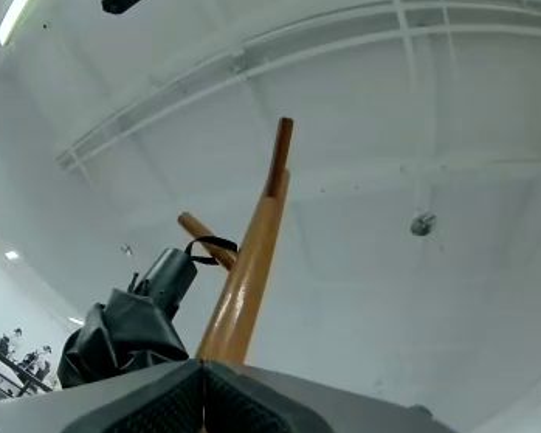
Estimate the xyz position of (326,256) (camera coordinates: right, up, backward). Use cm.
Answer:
(69.3, -48.3, -292.1)

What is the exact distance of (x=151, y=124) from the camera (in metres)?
2.282

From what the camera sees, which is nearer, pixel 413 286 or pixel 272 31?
pixel 272 31

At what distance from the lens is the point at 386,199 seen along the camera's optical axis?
7.760 ft

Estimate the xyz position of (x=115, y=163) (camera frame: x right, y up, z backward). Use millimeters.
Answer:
(-1999, 757, -2627)

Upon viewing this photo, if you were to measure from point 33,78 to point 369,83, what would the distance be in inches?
149.41

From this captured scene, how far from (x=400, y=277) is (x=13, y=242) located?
5674 millimetres

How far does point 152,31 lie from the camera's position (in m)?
1.629

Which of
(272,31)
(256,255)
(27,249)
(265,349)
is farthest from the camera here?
(265,349)

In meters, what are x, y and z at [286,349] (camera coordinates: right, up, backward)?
(0.401, -2.542, -4.192)

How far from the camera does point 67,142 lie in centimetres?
236.0

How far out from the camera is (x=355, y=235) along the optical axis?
266.2cm

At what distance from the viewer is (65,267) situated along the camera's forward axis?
2854 mm

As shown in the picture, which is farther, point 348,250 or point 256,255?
point 348,250

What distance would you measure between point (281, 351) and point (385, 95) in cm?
436.9

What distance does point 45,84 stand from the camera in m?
1.877

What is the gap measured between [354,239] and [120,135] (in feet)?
9.535

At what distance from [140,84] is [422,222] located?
2.680m

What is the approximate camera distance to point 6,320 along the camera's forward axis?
9.219ft

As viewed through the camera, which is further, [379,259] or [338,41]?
[379,259]

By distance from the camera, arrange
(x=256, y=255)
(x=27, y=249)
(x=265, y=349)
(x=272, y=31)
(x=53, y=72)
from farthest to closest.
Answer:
(x=265, y=349)
(x=27, y=249)
(x=53, y=72)
(x=272, y=31)
(x=256, y=255)

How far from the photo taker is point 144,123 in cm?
210.8

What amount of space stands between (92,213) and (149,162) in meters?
1.534
